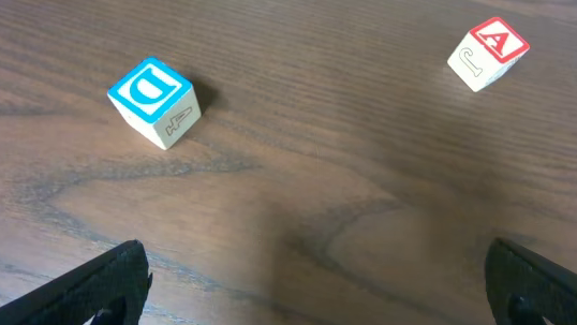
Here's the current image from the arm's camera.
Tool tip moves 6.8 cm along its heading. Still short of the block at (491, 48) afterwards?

Yes

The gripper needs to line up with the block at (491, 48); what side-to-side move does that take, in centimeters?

right: 10.7

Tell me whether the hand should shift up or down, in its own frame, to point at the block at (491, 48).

up

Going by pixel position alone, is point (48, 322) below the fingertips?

Yes

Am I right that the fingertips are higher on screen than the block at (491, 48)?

No

